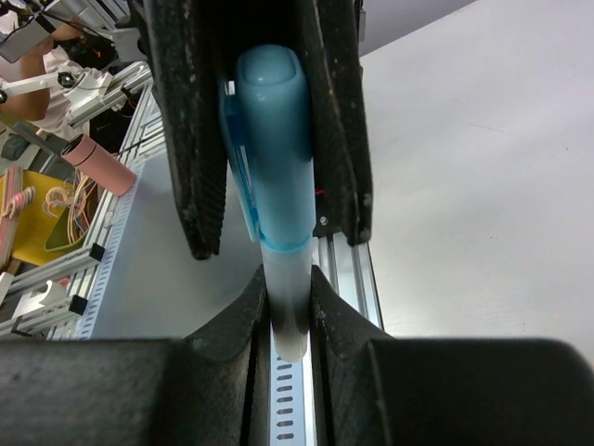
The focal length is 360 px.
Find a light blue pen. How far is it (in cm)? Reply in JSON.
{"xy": [264, 118], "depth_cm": 6.6}
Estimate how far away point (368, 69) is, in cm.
61.1
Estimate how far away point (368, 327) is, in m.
0.087
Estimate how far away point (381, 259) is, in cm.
40.6
